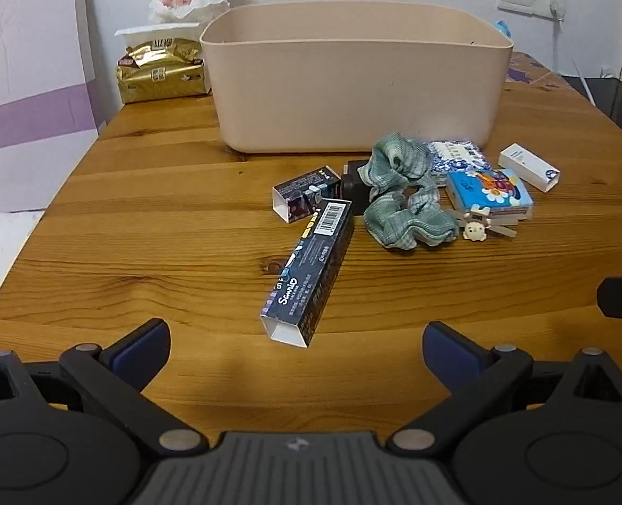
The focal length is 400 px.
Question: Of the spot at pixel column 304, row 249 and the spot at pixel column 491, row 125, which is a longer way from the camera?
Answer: The spot at pixel column 491, row 125

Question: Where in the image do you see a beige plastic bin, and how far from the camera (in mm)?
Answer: column 356, row 88, 315 mm

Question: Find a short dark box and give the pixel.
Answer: column 305, row 192

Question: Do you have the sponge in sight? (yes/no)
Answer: No

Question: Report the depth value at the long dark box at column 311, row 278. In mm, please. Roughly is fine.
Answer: 239 mm

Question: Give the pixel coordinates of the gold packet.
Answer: column 161, row 70

